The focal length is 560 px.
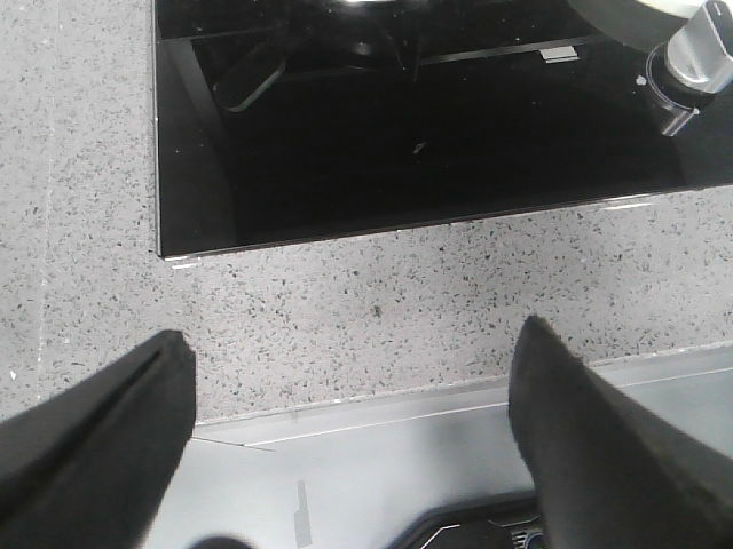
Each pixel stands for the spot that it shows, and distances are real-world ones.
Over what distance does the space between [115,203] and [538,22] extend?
27.2cm

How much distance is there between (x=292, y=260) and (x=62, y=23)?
8.59 inches

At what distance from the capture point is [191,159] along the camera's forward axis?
316 mm

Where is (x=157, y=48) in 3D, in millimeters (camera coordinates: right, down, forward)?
(-127, -122, 344)

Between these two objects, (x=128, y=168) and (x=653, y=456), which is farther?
(x=128, y=168)

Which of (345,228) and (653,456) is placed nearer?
(653,456)

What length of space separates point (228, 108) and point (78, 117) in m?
0.09

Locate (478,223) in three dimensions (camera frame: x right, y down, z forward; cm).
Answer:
(6.0, -1.4, 30.4)

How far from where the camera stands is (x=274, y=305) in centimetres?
28.9

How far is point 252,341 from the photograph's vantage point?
0.28m

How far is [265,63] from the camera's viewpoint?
0.34 meters

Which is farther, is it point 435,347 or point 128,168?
point 128,168

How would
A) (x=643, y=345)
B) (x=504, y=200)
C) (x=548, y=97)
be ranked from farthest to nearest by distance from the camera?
(x=548, y=97) → (x=504, y=200) → (x=643, y=345)

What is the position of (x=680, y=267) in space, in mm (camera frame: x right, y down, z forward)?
(163, 9, 294)

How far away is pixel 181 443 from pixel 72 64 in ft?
1.03

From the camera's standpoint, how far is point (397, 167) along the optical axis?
0.31 metres

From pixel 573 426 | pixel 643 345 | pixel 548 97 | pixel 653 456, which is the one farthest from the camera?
pixel 548 97

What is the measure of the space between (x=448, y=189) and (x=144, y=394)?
240 mm

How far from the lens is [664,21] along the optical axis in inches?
13.69

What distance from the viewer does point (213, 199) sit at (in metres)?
0.31

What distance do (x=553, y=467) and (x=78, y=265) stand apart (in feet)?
0.89

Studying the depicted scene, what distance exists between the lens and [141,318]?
0.29m

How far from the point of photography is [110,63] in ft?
1.12
